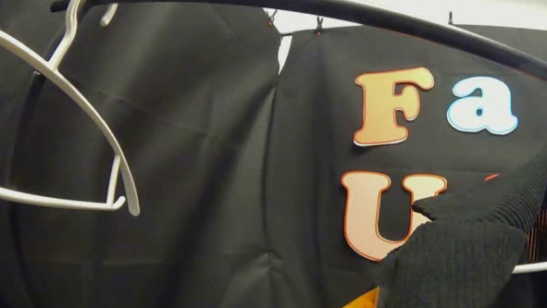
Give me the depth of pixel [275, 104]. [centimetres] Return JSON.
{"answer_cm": 117.2}

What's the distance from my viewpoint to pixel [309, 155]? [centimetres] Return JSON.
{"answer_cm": 105.8}

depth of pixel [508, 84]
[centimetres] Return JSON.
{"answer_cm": 68.9}

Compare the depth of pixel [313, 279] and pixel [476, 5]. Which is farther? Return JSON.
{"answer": "pixel [476, 5]"}

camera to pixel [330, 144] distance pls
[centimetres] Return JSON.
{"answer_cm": 101.5}

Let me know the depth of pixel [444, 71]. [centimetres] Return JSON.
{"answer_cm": 85.5}

